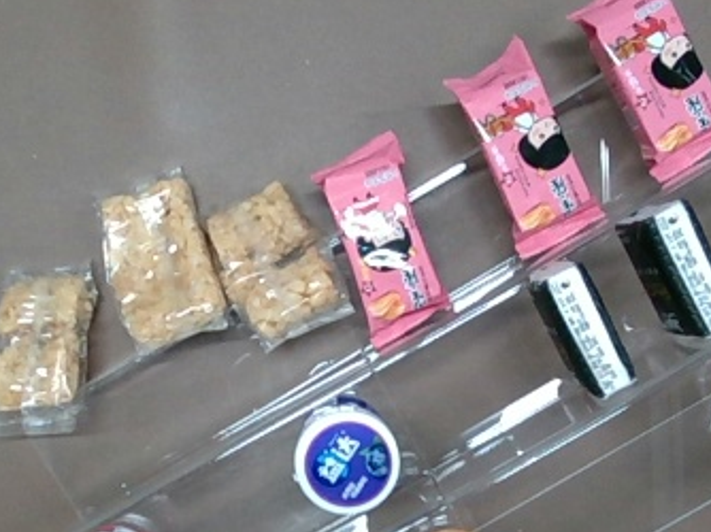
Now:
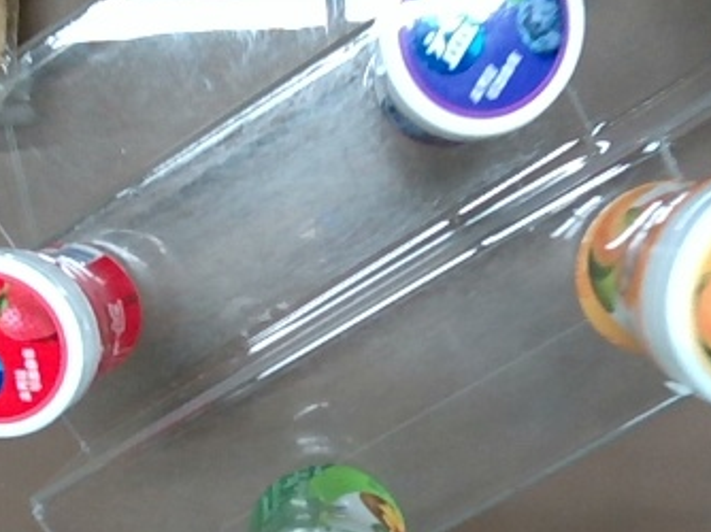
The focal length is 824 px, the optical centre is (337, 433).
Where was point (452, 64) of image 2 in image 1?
[332, 481]
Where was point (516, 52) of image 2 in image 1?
[365, 476]
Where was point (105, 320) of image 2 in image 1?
out of view
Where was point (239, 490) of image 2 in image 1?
out of view
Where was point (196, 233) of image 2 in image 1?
[192, 492]
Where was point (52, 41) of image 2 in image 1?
[104, 372]
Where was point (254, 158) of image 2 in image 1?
[231, 447]
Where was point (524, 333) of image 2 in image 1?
out of view
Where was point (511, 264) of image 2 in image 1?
out of view
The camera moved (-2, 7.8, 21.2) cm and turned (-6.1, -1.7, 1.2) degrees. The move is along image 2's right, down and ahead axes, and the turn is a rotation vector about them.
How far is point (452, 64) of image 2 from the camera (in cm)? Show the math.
Same point in image 1: (332, 481)
Lens distortion: small
Corrected for the turn = (332, 481) rotated by (6.1, 1.7, -1.2) degrees = (357, 393)
Parallax in y = 393 − 64 = 329 px
Pixels from centre = 393 − 433 = -40 px
Depth = (focal length × move down − pixels from centre × move ahead) / parallax = (824 × 7.8 − (-40) × 21.2) / 329 = (6427.2 − (-848)) / 329 = 7275.2 / 329 = 22.1 cm
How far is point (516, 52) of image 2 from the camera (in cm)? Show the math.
Same point in image 1: (365, 476)
Lens distortion: small
Corrected for the turn = (365, 476) rotated by (6.1, 1.7, -1.2) degrees = (390, 387)
Parallax in y = 387 − 52 = 335 px
Pixels from centre = 387 − 433 = -46 px
Depth = (focal length × move down − pixels from centre × move ahead) / parallax = (824 × 7.8 − (-46) × 21.2) / 335 = (6427.2 − (-975.2)) / 335 = 7402.4 / 335 = 22.1 cm
